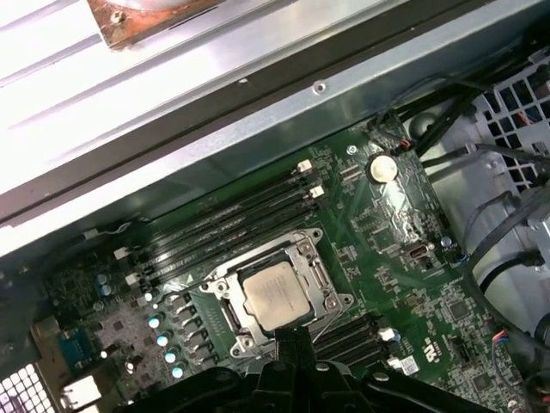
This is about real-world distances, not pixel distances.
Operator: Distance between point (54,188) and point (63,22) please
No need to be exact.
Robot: about 249 mm
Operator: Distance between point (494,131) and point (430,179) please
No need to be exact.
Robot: about 58 mm
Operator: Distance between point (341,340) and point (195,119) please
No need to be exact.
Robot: about 209 mm
